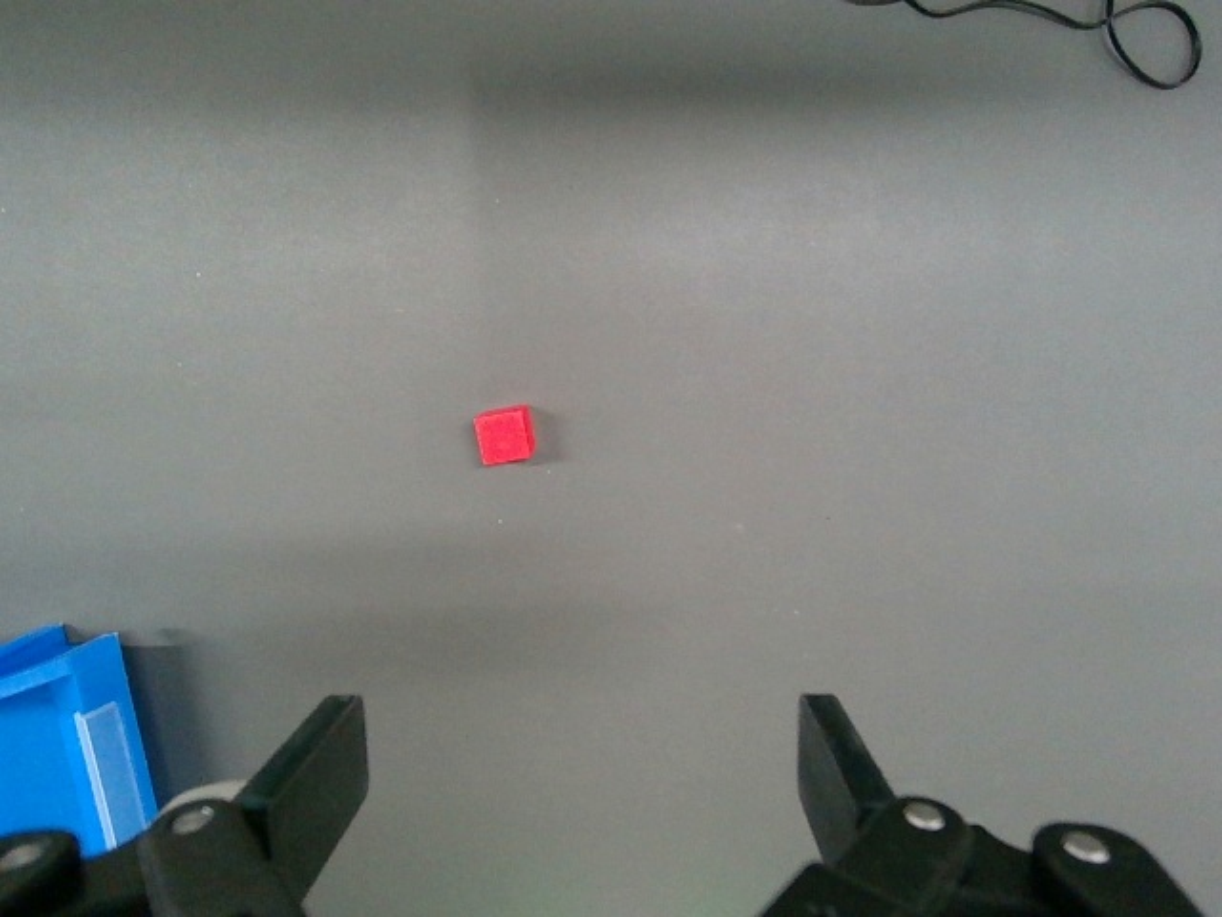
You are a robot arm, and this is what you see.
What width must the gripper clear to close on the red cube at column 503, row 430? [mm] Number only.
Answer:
41
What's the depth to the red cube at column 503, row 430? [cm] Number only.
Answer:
55.6
